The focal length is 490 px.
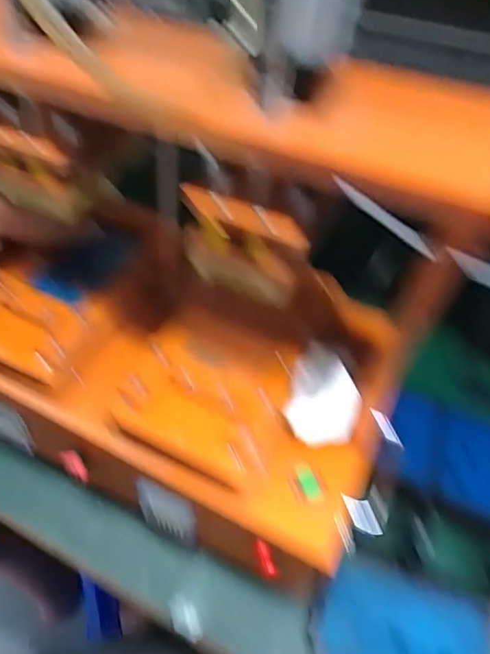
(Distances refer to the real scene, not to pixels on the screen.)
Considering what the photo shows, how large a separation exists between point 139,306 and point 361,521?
0.281 meters

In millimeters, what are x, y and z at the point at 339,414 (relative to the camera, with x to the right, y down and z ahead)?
(73, 74, 406)

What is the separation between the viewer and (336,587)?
429 millimetres

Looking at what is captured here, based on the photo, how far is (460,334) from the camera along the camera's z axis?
650 mm

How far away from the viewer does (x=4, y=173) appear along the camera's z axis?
1.211 feet

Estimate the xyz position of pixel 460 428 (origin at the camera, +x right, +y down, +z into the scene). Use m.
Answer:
(0.233, 0.116, 0.563)

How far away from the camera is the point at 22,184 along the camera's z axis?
37.0 cm

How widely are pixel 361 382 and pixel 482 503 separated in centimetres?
18.8

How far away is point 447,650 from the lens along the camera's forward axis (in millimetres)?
401

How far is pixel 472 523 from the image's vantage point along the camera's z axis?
1.569 ft

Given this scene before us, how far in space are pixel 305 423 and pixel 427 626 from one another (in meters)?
0.199

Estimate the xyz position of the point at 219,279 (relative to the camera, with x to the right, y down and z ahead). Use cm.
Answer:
(-2.1, -3.2, 34.6)

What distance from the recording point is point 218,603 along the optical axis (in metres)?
0.432

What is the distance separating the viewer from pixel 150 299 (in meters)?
0.478

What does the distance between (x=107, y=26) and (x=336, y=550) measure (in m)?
0.398

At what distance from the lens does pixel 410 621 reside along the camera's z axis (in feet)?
1.356

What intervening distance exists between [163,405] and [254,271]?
0.134 m
